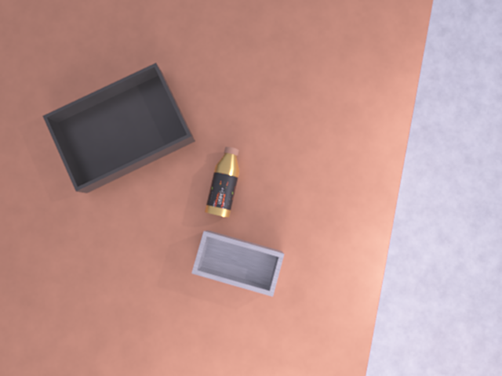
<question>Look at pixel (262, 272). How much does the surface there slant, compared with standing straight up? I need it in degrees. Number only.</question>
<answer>90</answer>
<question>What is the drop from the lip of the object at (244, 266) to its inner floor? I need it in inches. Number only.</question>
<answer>2.1</answer>
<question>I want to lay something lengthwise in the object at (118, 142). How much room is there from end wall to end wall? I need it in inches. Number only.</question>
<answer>9.8</answer>
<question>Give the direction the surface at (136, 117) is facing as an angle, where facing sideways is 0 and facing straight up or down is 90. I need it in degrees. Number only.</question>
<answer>90</answer>
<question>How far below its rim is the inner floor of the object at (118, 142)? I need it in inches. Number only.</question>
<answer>1.6</answer>
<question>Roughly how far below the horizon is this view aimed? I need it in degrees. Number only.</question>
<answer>85</answer>
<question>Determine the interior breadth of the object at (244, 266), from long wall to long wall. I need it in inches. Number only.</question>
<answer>2.7</answer>
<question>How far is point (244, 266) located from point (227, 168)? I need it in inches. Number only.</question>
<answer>8.3</answer>
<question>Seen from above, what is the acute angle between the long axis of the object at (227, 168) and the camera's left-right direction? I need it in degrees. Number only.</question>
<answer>78</answer>
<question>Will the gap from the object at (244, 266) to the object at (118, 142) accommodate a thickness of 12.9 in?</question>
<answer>No</answer>
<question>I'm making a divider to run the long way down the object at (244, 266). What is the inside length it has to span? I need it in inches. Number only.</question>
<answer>5.8</answer>
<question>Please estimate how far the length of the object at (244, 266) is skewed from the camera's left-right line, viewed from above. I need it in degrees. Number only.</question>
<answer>16</answer>
